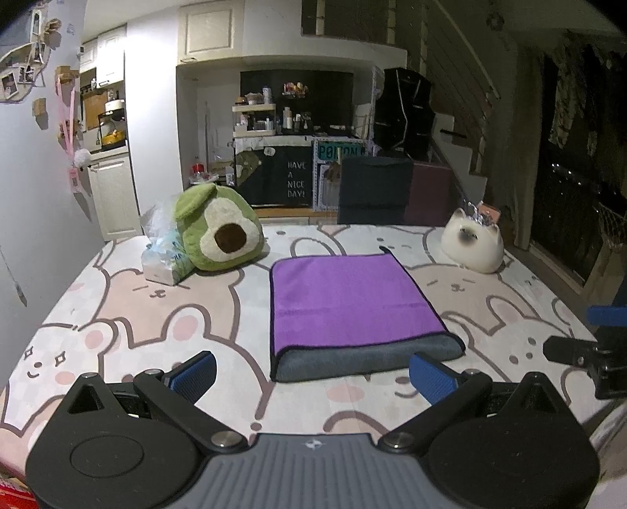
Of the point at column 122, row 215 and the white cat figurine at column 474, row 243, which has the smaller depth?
white cat figurine at column 474, row 243

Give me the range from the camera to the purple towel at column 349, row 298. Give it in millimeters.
520

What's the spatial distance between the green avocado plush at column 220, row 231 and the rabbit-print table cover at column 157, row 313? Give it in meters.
0.201

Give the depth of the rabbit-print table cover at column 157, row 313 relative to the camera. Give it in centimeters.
46.5

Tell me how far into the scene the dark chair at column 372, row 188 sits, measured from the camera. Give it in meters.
1.331

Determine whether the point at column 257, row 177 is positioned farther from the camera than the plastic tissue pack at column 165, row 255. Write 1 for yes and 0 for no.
1

